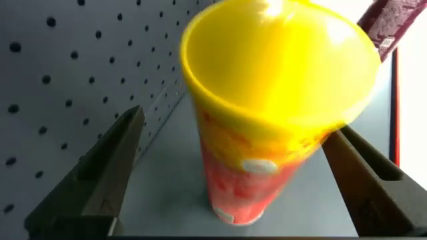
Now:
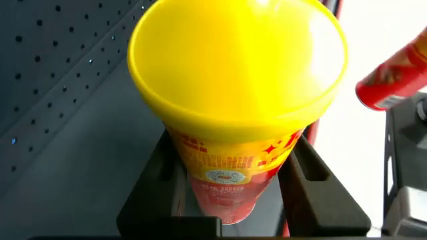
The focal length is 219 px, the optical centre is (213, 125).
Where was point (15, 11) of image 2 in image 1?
[84, 91]
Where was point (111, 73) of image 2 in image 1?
[162, 130]
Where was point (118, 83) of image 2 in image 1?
[170, 143]
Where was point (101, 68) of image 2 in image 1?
[153, 127]
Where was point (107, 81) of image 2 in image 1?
[157, 140]
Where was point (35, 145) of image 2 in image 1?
hidden
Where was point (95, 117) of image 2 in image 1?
[149, 185]
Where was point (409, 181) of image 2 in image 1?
out of view
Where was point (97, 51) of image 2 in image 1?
[150, 112]
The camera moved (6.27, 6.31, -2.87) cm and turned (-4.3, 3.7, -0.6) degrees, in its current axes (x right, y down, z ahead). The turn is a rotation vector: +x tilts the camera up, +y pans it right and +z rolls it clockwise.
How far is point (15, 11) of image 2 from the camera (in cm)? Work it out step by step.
In image 1: (84, 91)
Lens distortion: small
Without the rotation = (84, 91) rotated by (4.3, -3.7, 0.6) degrees = (62, 71)
Disparity in y = 71 − 11 = 60 px
Pixels from centre = 71 − 125 = -54 px
Depth = (focal length × move down − pixels from centre × move ahead) ÷ disparity = (219 × 6.31 − (-54) × (-2.87)) ÷ 60 = (1381.89 − 154.98) ÷ 60 = 1226.91 ÷ 60 = 20.4 cm
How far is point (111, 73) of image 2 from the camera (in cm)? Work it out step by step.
In image 1: (162, 130)
Lens distortion: small
Without the rotation = (162, 130) rotated by (4.3, -3.7, 0.6) degrees = (147, 113)
Disparity in y = 113 − 73 = 40 px
Pixels from centre = 113 − 125 = -12 px
Depth = (focal length × move down − pixels from centre × move ahead) ÷ disparity = (219 × 6.31 − (-12) × (-2.87)) ÷ 40 = (1381.89 − 34.44) ÷ 40 = 1347.45 ÷ 40 = 33.7 cm
